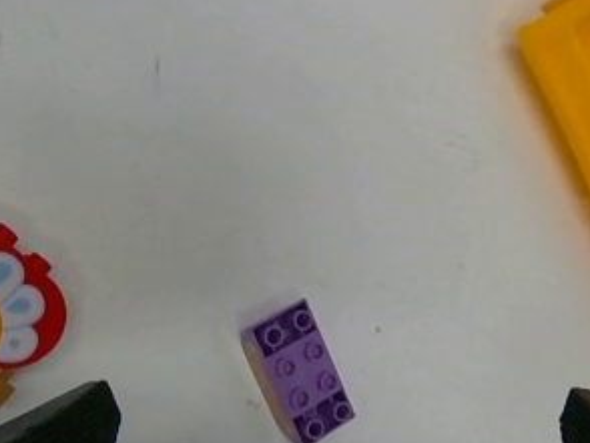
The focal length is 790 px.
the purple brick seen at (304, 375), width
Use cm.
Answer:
Roughly 3.5 centimeters.
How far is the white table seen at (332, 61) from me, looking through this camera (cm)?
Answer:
Estimated at 38.8 centimeters.
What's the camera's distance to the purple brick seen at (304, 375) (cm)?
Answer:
Approximately 36.2 centimeters.
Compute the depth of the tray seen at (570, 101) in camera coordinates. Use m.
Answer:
It's 0.432 meters away.
